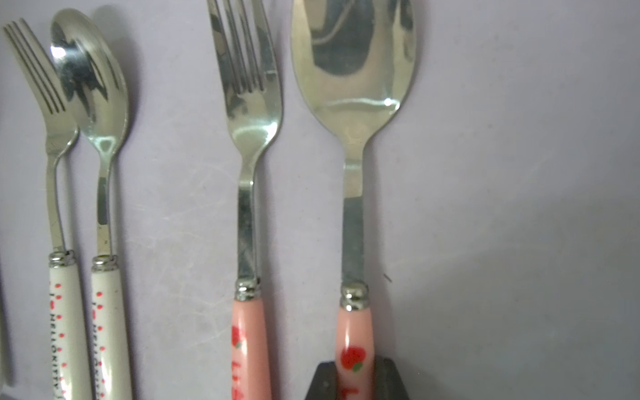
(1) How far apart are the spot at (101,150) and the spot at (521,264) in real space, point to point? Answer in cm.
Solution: 16.3
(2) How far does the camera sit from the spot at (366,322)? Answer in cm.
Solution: 8.8
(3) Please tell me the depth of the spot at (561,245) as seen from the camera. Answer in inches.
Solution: 2.8
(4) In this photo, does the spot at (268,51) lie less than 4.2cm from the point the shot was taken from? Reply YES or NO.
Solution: NO.
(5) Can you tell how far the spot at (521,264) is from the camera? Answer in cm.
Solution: 7.6
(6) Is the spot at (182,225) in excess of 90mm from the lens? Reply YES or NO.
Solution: YES.
